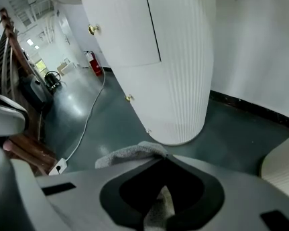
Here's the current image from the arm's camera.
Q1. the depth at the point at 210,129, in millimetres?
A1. I'd estimate 533 millimetres.

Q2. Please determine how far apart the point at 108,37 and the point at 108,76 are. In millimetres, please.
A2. About 1481 millimetres, straight-line.

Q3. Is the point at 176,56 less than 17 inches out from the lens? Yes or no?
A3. Yes

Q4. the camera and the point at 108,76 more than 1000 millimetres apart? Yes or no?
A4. Yes

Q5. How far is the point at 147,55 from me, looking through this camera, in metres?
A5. Approximately 0.195 metres.

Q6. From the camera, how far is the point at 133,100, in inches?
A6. 13.8 inches or so.

